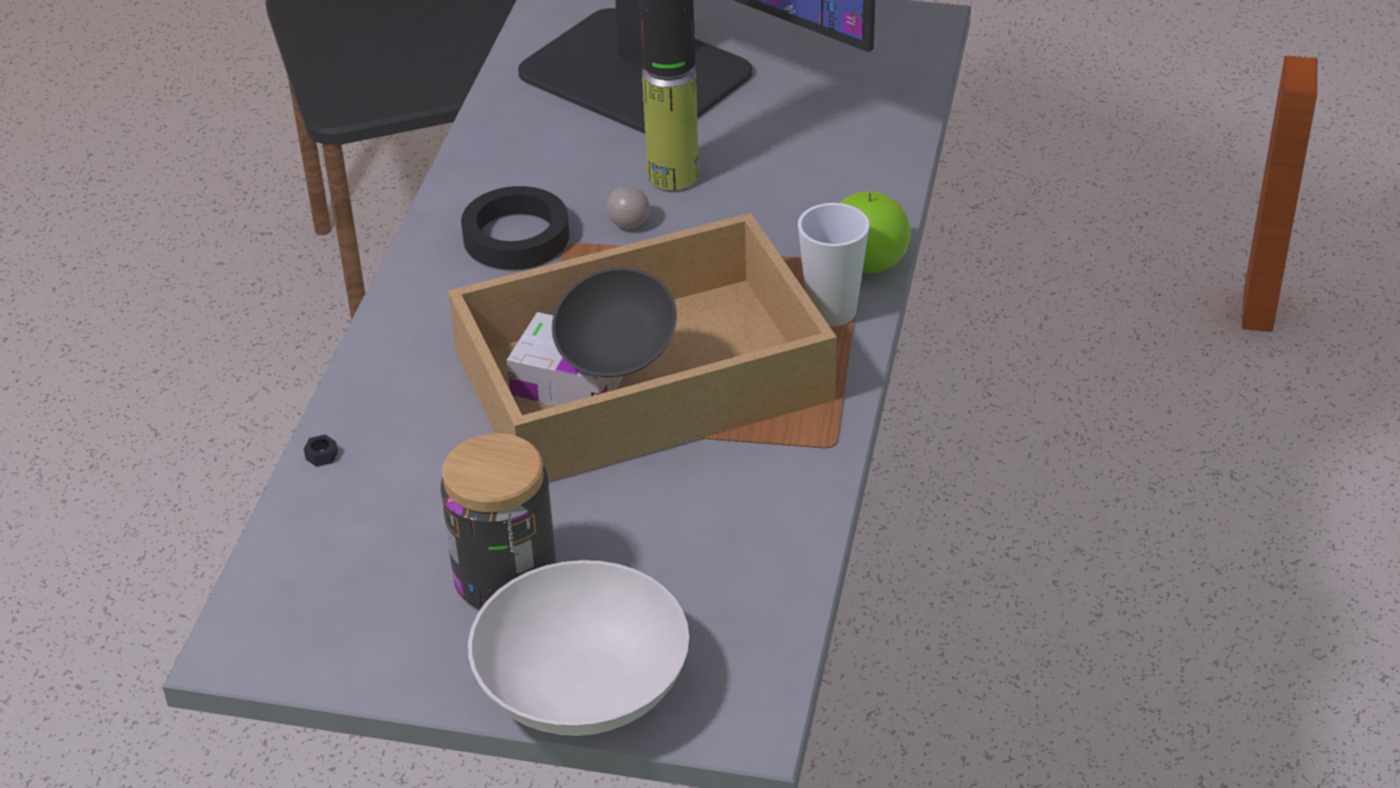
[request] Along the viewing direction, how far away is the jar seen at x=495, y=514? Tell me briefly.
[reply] Around 5.8 feet.
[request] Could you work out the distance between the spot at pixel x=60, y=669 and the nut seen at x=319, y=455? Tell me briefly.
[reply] Estimated: 3.9 feet.
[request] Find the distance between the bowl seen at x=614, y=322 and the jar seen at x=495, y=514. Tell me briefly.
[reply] approx 1.0 feet
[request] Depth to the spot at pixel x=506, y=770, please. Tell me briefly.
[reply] Around 9.3 feet.
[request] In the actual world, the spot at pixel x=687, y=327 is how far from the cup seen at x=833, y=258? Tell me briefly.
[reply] The distance is about 0.5 feet.
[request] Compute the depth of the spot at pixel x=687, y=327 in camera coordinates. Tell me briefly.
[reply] Approximately 6.9 feet.
